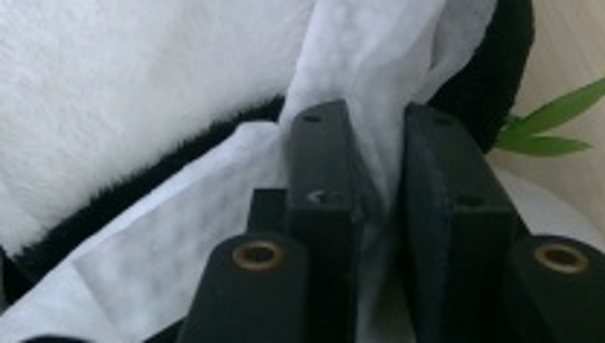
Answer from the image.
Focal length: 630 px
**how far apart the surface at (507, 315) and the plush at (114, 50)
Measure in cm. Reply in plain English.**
Around 10.2 centimeters.

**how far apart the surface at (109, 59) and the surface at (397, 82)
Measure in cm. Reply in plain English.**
Around 6.8 centimeters.

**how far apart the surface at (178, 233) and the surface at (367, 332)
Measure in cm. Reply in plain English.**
Around 3.8 centimeters.

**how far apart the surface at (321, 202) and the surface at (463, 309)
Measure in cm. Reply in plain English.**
Around 2.1 centimeters.

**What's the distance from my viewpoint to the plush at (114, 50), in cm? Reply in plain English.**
About 13.6 centimeters from the camera.

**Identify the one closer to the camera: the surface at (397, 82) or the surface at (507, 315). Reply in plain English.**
Closer: the surface at (507, 315)

